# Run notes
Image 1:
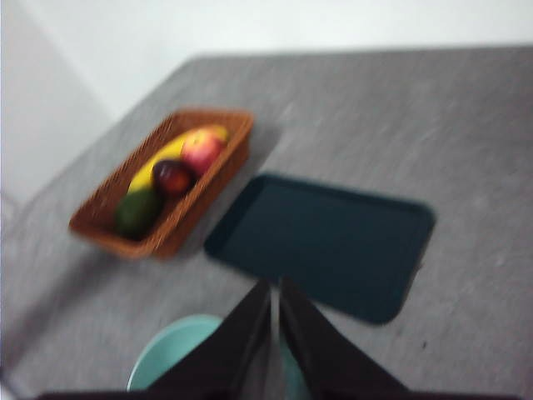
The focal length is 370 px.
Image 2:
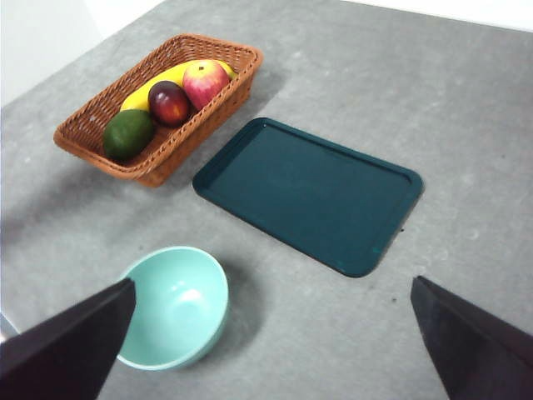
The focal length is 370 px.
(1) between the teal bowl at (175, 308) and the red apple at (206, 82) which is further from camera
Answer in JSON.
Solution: {"estimate": "red apple"}
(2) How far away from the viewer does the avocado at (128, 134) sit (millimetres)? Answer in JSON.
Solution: {"estimate_mm": 516}
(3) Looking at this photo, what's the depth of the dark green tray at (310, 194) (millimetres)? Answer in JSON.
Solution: {"estimate_mm": 471}
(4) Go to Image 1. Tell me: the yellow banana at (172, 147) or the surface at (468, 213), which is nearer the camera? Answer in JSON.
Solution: {"estimate": "surface at (468, 213)"}
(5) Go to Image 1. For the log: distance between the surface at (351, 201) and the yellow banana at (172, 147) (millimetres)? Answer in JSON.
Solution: {"estimate_mm": 307}
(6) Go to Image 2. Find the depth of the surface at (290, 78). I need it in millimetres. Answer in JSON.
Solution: {"estimate_mm": 633}
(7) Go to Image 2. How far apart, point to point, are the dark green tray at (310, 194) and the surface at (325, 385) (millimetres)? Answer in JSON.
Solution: {"estimate_mm": 217}
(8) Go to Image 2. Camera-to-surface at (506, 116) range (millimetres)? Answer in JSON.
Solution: {"estimate_mm": 507}
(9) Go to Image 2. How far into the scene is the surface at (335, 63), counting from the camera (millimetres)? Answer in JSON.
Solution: {"estimate_mm": 639}
